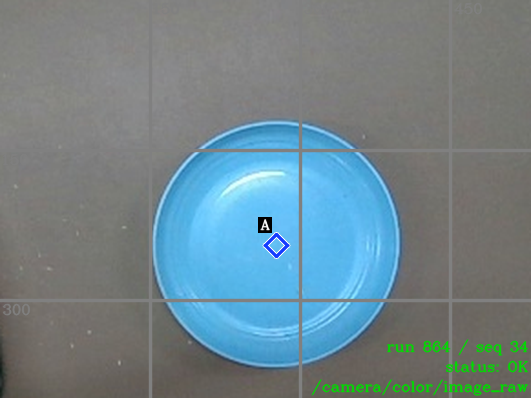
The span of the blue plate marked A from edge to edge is 0.200 meters.
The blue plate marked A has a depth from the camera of 0.587 meters.
